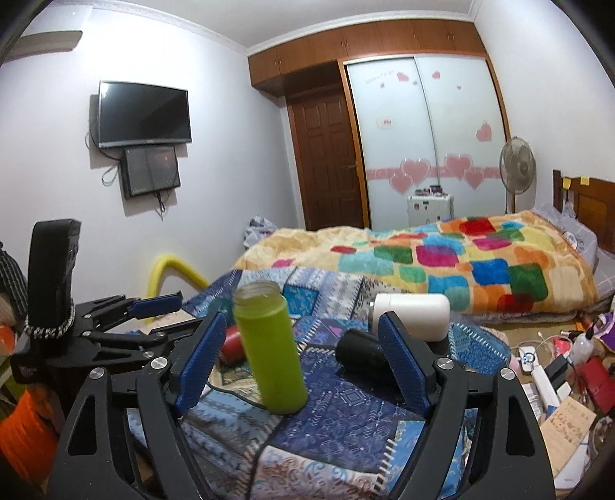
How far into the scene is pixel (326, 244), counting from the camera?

The depth is 99.1 centimetres.

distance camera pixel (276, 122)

266.7 centimetres or so.

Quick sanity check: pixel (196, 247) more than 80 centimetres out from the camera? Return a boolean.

true

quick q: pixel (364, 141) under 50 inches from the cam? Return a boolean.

false

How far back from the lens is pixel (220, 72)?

Close to 166.6 centimetres.

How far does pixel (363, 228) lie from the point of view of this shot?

It's 279.1 centimetres away.

